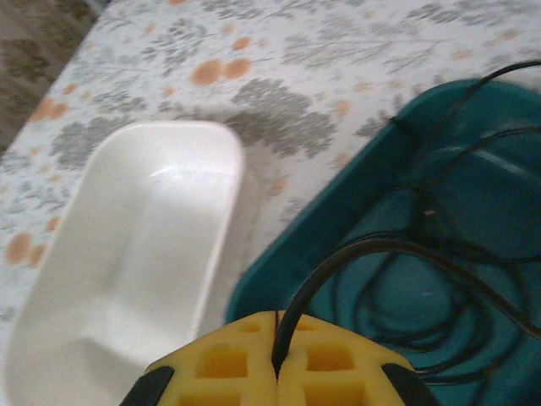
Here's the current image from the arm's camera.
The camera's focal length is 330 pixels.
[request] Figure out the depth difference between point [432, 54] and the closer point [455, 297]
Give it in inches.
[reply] 3.2 in
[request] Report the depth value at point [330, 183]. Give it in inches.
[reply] 8.3 in
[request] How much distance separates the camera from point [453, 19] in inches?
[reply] 12.1 in
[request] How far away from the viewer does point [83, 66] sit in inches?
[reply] 19.4 in
